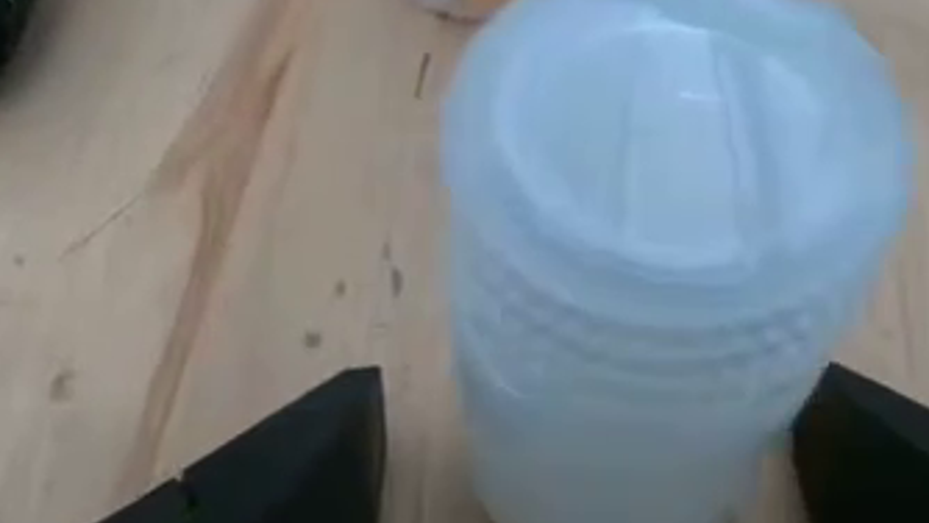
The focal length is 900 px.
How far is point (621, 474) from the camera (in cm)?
7.7
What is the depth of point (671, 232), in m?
0.06
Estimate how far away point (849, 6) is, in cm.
15.3
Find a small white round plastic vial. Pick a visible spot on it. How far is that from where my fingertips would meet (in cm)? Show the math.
Where the fingertips would meet: pixel (587, 403), depth ≈ 10.9 cm
Small white round plastic vial: pixel (668, 257), depth ≈ 5.9 cm
Ahead = object depth − fingertip depth = 5.9 − 10.9 = -5.0 cm
Right of the fingertips ≈ 0.0 cm
Down from the fingertips ≈ -1.8 cm
Distance = √(ahead² + right² + down²) = √((-5.0)² + 0.0² + (-1.8)²) = 5.3 cm
